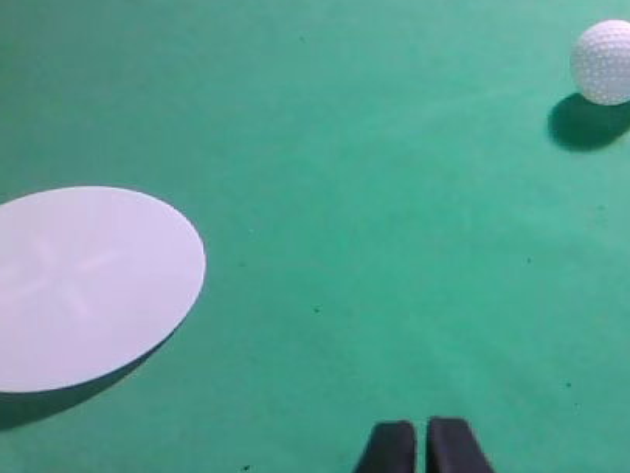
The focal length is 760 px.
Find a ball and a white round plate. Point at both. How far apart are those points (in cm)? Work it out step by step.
Ball: pixel (615, 51), depth ≈ 35.7 cm
White round plate: pixel (65, 281), depth ≈ 32.8 cm
Difference in the image plane ≈ 26.5 cm
Depth difference = 35.7 - 32.8 = 2.9 cm
Straight-line distance = √(difference in the image plane² + depth difference²) = √(26.5² + 2.9²) = 26.7 cm
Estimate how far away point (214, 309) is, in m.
0.32
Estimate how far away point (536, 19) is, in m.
0.45
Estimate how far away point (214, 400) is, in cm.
28.7
